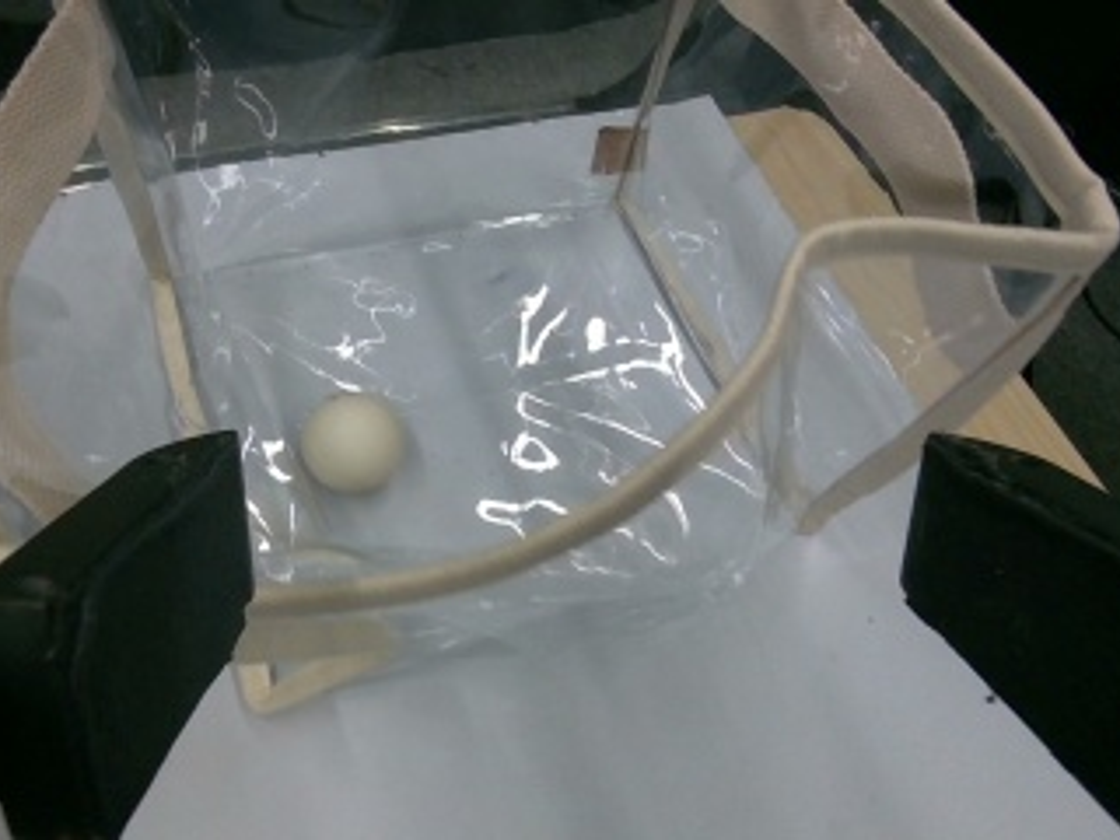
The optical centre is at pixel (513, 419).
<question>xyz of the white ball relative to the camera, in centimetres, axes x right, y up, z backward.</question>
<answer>(-6.7, -1.1, -31.4)</answer>
